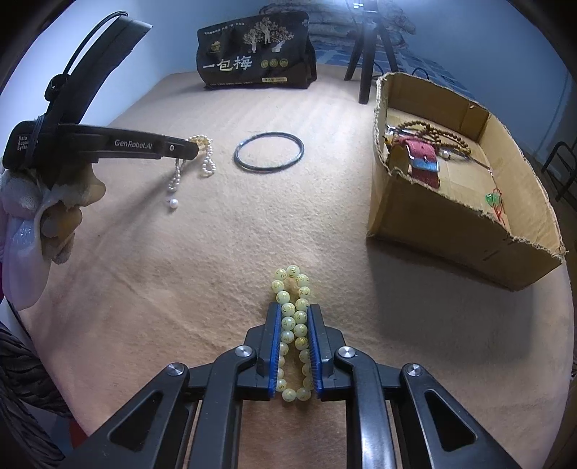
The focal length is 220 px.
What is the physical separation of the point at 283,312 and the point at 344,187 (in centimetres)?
11.3

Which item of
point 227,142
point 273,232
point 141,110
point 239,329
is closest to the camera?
point 239,329

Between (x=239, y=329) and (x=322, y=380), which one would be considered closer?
(x=322, y=380)

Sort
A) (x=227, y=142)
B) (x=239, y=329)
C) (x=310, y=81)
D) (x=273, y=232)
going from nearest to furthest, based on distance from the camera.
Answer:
(x=239, y=329) < (x=273, y=232) < (x=227, y=142) < (x=310, y=81)

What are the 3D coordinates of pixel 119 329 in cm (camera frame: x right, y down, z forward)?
(-13.3, 6.2, 12.6)

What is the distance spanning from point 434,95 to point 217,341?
0.375 metres

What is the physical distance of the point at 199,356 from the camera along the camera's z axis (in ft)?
0.386

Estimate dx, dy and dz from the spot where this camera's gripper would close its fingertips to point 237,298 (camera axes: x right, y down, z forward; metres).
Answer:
(-0.035, -0.006, 0.006)

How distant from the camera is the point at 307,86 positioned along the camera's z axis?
307 millimetres

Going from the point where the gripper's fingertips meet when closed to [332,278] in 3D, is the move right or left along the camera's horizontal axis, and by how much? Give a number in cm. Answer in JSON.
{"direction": "right", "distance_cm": 2.5}

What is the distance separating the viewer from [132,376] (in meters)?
0.109

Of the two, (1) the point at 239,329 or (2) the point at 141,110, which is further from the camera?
(2) the point at 141,110

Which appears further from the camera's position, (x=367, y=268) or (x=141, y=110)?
(x=141, y=110)

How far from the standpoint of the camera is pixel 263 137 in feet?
0.724

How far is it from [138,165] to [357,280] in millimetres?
291

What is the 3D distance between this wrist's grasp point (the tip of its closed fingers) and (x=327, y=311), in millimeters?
21

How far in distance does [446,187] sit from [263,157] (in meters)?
0.181

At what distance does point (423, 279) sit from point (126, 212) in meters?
0.276

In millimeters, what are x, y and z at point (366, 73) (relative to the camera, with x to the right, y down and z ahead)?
(119, -279, 250)

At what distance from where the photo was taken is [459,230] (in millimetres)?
97

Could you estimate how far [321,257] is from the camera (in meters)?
0.145

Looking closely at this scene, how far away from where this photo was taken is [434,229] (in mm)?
107

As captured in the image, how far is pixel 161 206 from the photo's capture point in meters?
0.181

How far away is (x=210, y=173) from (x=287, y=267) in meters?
0.125

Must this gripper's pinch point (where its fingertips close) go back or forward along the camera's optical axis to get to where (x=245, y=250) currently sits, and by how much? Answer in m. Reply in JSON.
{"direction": "forward", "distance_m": 0.023}

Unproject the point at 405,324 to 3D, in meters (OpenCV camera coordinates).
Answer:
(0.071, 0.046, 0.119)

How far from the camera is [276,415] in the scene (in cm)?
9.9
